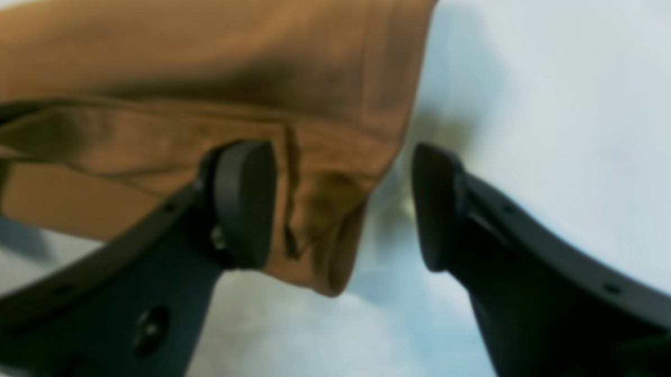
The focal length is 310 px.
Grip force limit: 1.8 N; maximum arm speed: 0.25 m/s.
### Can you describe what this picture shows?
A close-up of a brown piece of fabric, partly folded over itself, on a pale surface with two dark gripper fingers in front of it.

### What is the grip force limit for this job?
The grip force limit is 1.8 N.

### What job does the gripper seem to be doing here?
It seems to be handling or folding a brown cloth.

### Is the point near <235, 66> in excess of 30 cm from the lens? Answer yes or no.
no

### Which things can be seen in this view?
Brown cloth, pale surface, dark gripper fingers

